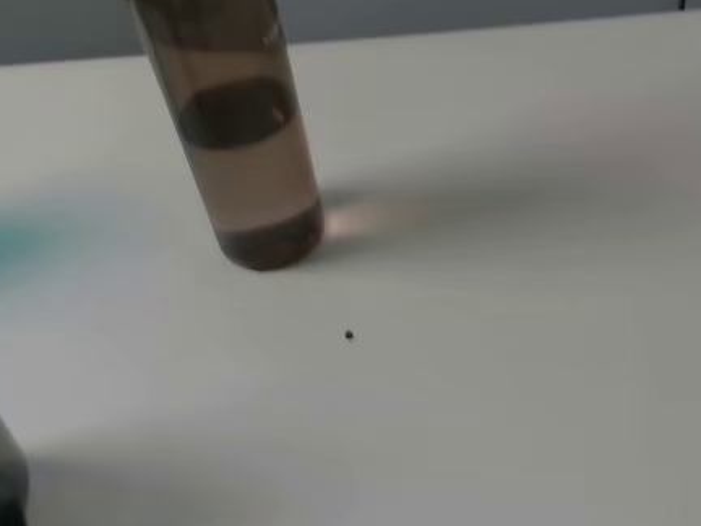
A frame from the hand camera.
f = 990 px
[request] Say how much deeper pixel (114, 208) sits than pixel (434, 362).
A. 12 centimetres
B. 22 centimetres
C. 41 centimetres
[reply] A
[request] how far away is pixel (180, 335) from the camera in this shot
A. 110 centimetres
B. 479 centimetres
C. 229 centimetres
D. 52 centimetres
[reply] D
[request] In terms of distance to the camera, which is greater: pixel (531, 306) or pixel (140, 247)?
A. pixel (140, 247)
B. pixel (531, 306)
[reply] A
